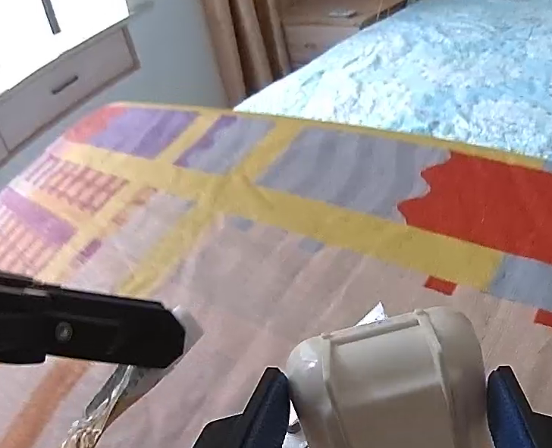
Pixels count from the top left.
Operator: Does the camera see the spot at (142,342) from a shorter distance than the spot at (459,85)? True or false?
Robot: True
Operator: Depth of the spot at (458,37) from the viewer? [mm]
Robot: Somewhere near 1088 mm.
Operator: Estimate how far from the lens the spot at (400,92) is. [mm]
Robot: The spot at (400,92) sits about 885 mm away.
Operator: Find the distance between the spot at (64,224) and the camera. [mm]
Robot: Estimated at 338 mm.
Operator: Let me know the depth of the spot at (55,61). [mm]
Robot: It's roughly 1377 mm from the lens.
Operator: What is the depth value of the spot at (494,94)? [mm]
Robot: Roughly 798 mm from the viewpoint.
